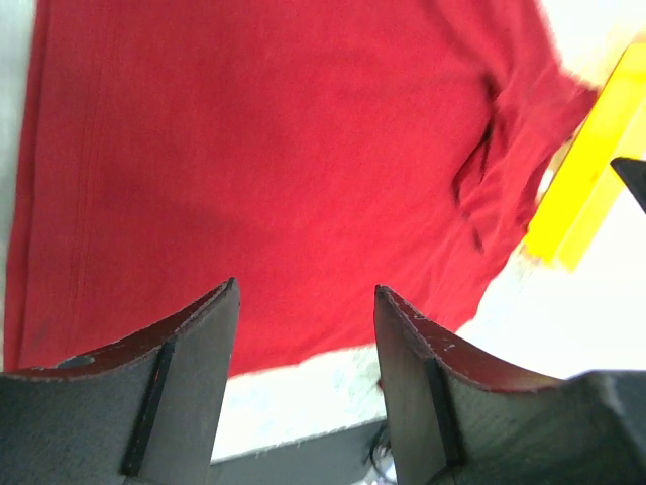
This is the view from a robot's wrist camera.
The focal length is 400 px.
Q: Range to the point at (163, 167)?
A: 20.5 cm.
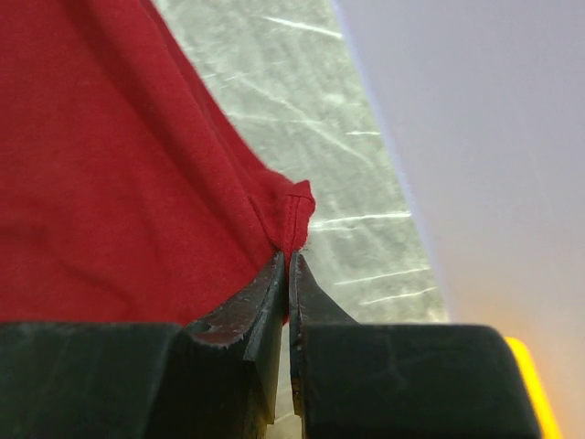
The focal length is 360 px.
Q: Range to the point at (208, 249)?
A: 19.9 cm.
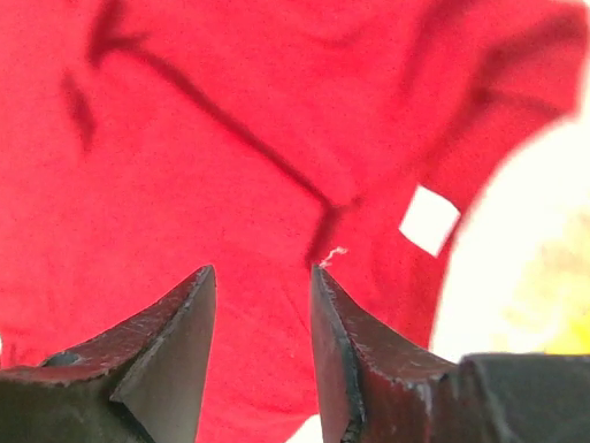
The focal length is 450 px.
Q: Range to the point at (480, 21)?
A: 19.2 cm.
